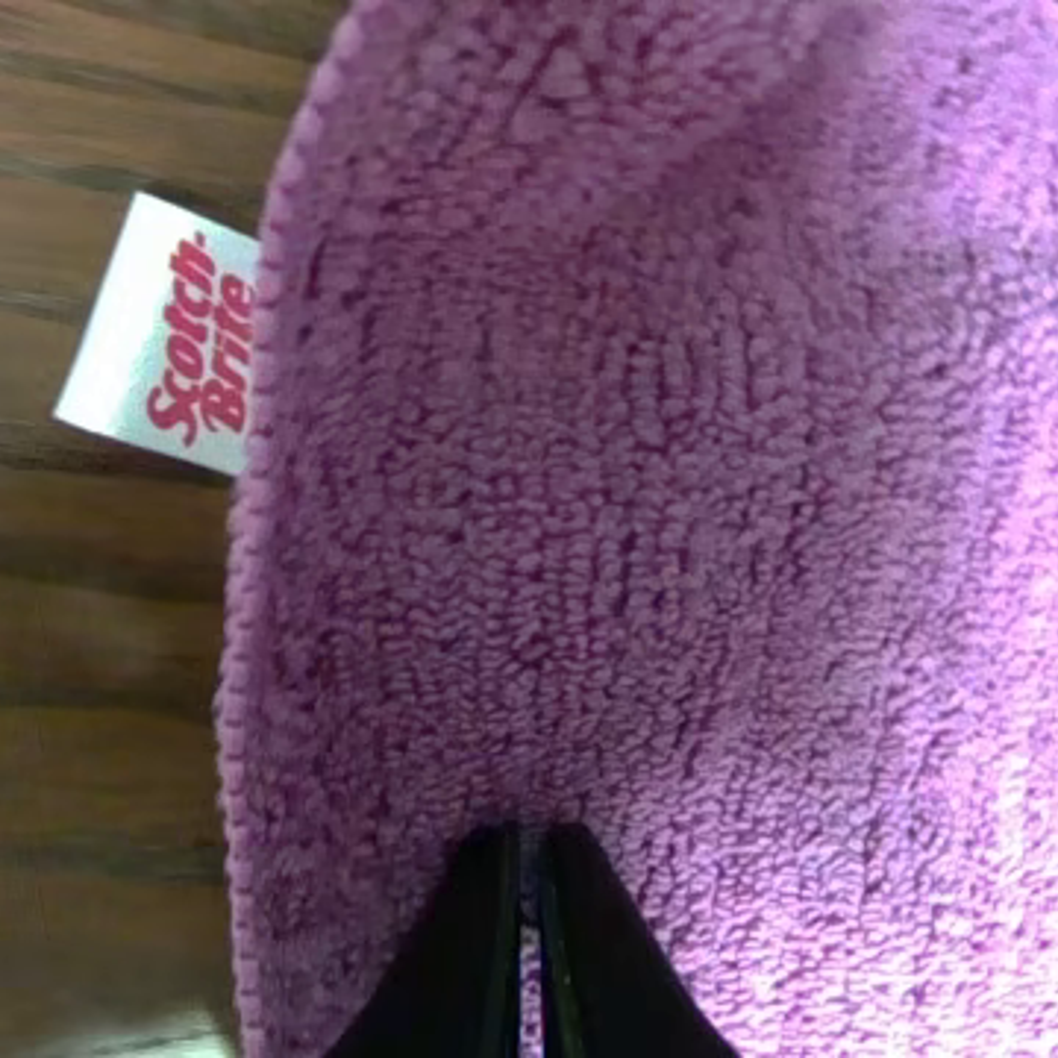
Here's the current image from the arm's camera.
[request] Camera-to-white label range?
(1) 17.2 centimeters
(2) 8.2 centimeters
(3) 36.0 centimeters
[reply] 2
[request] Let me know the length of the white label.
[reply] 2.0 centimeters.
[request] Let me know the depth of the purple cloth.
(1) 19.9 centimeters
(2) 9.8 centimeters
[reply] 2
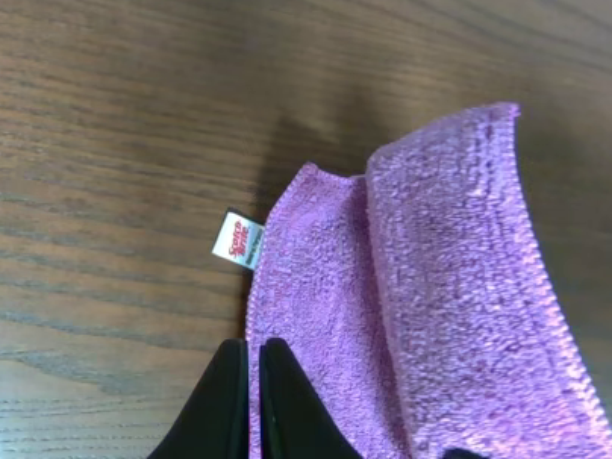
[request] Camera-to-purple cloth range?
(1) 37.6 centimeters
(2) 3.6 centimeters
(3) 17.2 centimeters
(4) 7.8 centimeters
[reply] 3
[request] Let me know the depth of the white label.
(1) 22.7 centimeters
(2) 45.3 centimeters
[reply] 1
